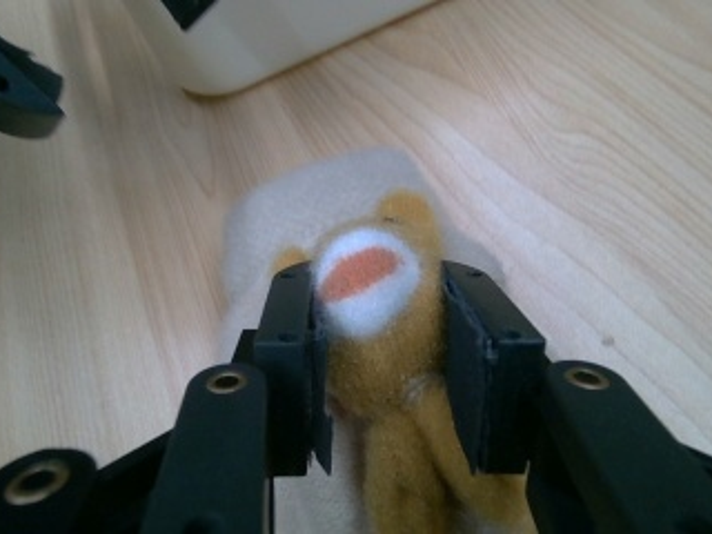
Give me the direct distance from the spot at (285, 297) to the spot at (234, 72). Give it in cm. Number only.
18.2
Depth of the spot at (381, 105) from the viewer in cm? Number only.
23.2
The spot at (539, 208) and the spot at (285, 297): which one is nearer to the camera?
spot at (285, 297)
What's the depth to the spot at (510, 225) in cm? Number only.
19.6
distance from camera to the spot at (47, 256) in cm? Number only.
21.6
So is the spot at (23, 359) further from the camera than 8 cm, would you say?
Yes
